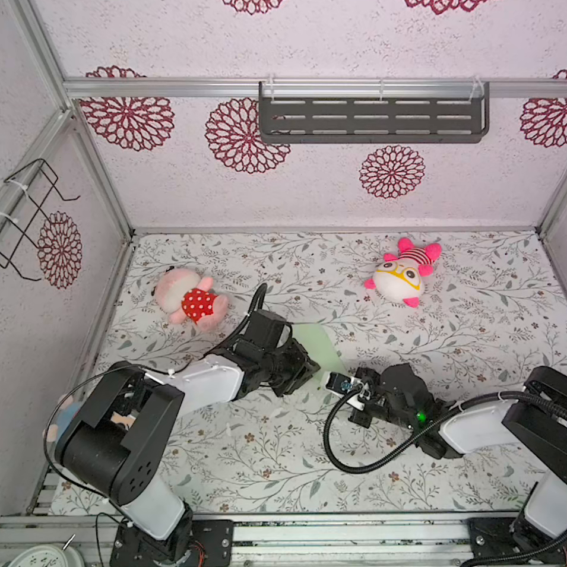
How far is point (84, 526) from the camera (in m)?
0.784
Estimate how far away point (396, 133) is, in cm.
95.4
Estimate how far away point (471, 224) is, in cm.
127.9
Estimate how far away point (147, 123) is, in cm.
102.8
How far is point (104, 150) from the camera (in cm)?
108.0
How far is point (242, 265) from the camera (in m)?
1.159
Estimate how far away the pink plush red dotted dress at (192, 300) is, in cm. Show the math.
Endpoints: (183, 325), (200, 274)
Actual span ≈ 12.5 cm
Apparent span = sqrt((200 - 183)^2 + (325 - 274)^2) = 54 px
Focal length ≈ 440 px
Distance from the camera = focal length * actual span / apparent span = 440 * 12.5 / 54 = 101.9 cm
